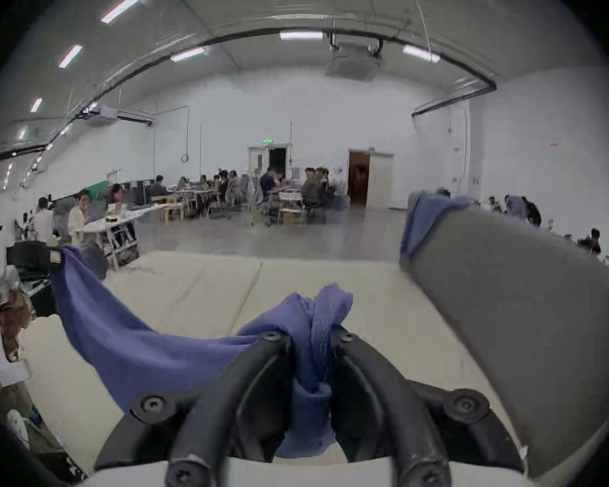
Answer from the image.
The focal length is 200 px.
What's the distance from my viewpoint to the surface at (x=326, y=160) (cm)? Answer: Around 656 cm.
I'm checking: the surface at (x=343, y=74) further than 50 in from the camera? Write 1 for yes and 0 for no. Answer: 1
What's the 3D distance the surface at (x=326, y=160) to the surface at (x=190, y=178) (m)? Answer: Approximately 5.26 m.
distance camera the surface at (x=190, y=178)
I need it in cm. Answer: About 678 cm.
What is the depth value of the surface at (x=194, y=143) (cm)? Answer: 634 cm or so.
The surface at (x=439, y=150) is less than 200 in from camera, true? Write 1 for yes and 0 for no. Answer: 0
